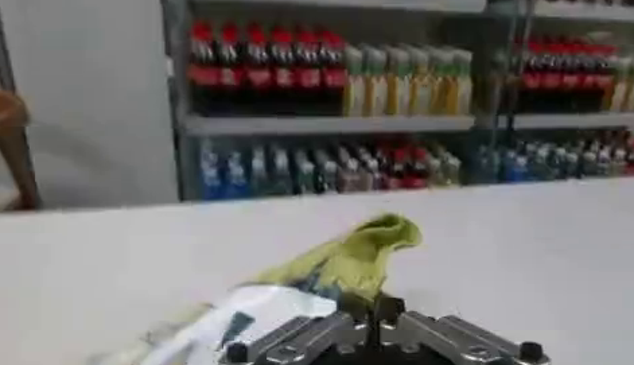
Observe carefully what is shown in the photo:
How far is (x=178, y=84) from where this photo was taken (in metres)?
1.173

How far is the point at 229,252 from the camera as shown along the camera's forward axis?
1.583ft

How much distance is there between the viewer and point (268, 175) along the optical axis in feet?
4.495

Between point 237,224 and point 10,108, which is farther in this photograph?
point 10,108

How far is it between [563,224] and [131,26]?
1.610 metres

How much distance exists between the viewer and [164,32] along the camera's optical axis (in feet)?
3.571

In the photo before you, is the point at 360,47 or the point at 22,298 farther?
the point at 360,47

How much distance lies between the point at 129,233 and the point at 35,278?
0.105 meters

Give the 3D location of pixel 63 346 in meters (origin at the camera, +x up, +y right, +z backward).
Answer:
(-0.126, -0.193, -0.347)

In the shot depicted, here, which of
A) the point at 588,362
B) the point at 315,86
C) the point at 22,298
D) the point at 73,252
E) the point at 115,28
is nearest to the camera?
the point at 588,362

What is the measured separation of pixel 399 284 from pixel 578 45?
58.63 inches

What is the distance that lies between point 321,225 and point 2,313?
0.319m

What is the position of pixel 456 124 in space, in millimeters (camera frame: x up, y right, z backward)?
(187, 455, -1421)

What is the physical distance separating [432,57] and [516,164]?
1.634 feet

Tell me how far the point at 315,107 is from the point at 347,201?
2.573 feet

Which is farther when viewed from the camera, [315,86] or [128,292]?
[315,86]

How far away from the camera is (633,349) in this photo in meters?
0.346

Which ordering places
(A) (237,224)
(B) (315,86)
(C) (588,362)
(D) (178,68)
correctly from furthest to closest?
(B) (315,86)
(D) (178,68)
(A) (237,224)
(C) (588,362)

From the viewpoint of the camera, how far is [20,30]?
162.4 cm

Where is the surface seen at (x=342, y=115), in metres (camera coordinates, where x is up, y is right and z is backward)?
(0.205, 0.081, -1.366)

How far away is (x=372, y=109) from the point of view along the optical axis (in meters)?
1.371

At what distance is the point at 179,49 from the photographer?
3.744 ft

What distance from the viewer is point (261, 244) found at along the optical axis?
0.499 metres
